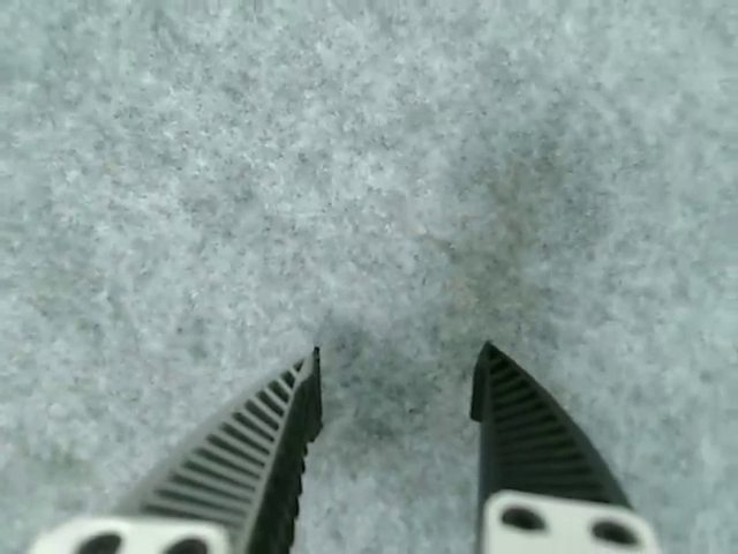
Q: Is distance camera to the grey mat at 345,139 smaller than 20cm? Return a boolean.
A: true
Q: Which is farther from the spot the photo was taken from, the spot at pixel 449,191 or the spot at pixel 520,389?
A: the spot at pixel 449,191
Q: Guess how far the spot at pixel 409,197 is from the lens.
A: ~14.9cm
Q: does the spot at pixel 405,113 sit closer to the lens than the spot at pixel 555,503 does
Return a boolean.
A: false
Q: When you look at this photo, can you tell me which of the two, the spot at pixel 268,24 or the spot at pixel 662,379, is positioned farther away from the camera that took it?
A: the spot at pixel 662,379
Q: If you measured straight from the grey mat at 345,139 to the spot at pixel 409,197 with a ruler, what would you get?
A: ~2.4cm
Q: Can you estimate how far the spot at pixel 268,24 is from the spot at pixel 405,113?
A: ~4.4cm
